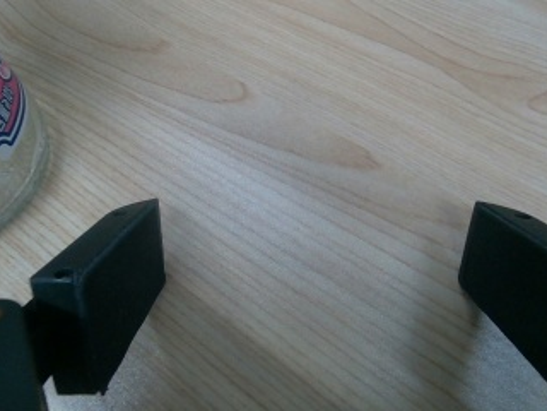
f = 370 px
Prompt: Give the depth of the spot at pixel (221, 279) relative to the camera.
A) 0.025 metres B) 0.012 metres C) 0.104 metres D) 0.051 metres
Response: C

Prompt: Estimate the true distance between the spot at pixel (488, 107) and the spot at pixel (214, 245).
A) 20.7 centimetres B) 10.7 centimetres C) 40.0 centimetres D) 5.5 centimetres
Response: B

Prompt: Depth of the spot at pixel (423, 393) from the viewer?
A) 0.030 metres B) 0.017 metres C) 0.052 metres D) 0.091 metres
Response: D

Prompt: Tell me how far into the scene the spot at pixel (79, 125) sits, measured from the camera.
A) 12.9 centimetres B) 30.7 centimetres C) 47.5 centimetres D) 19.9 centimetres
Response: A

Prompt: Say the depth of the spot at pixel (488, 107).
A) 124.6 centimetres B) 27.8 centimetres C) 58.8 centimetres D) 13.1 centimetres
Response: D

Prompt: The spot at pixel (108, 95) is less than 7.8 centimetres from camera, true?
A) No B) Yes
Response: A

